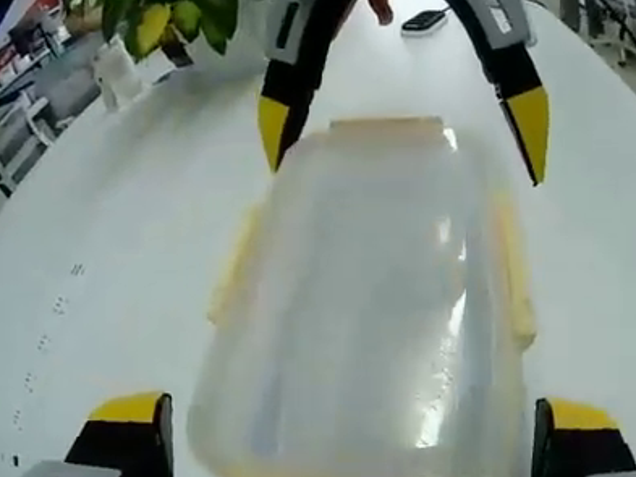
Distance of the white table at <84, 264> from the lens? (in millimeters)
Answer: Depth: 296 millimeters.
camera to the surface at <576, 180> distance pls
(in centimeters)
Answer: Its depth is about 20.5 centimeters.
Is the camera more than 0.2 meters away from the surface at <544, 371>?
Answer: no
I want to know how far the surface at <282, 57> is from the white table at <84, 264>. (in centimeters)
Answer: Approximately 28.7 centimeters.
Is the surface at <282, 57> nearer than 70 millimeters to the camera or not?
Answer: no
